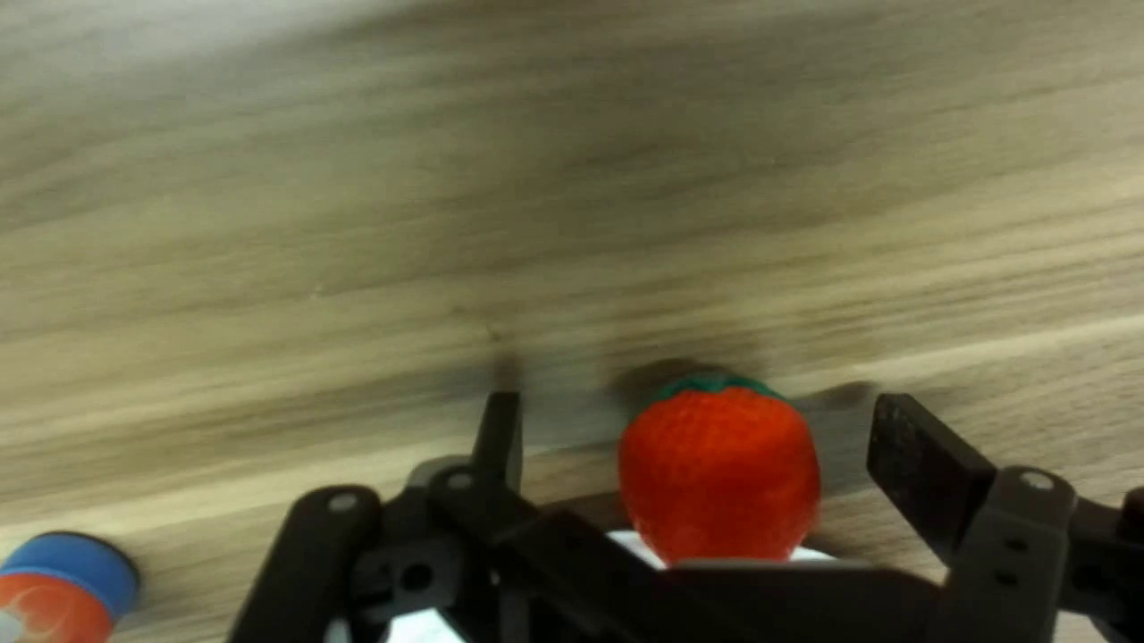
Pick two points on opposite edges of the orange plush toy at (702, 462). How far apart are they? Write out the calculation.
Real span ≈ 4.4 cm
Endpoints: (617, 465), (816, 459)
Span in the image = √((816 − 617)² + (465 − 459)²) = 199 px
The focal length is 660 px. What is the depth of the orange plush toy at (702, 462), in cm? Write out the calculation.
Depth = focal length × real span / span in the image = 660 × 4.4 / 199 = 14.6 cm
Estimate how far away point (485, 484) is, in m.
0.114
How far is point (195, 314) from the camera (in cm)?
15.1
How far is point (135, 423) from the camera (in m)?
0.164
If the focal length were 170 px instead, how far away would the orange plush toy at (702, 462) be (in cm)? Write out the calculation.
Depth = focal length × real span / span in the image = 170 × 4.4 / 199 = 3.8 cm
